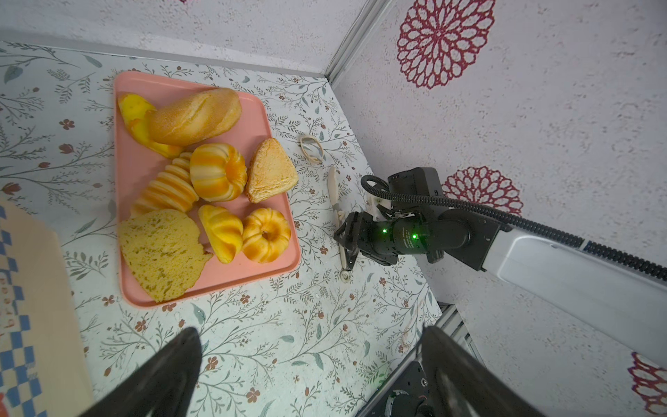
[request] Estimate the fake bread's position minus the fingertip point, component-wise along the camera axes x right, y down, z forward, in cm.
[reply] -14.1, -9.1, 25.2
